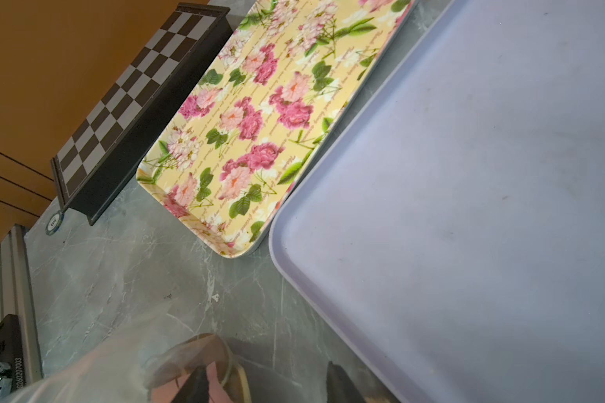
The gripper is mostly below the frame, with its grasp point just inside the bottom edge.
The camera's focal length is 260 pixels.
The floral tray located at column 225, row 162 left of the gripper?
Yes.
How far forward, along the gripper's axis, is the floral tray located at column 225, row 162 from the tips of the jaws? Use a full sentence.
Looking down the gripper's axis, the fingertips are behind the floral tray located at column 225, row 162 by 21.0 cm.
